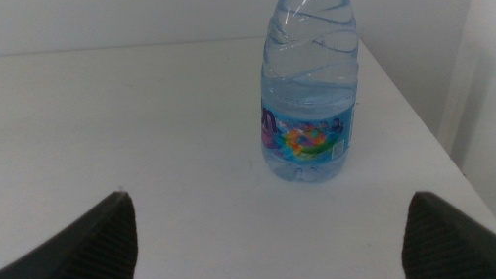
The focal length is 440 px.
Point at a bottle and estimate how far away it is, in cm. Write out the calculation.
Pixel: (310, 47)
Endpoints: (263, 58), (356, 58)
Span in the image = 356 - 263 = 93 px
Actual span: about 5.9 cm
Distance from the camera = focal length * actual span / span in the image = 440 * 5.9 / 93 = 27.9 cm
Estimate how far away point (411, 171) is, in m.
0.342
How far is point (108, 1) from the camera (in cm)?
50.6
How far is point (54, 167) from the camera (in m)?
0.350
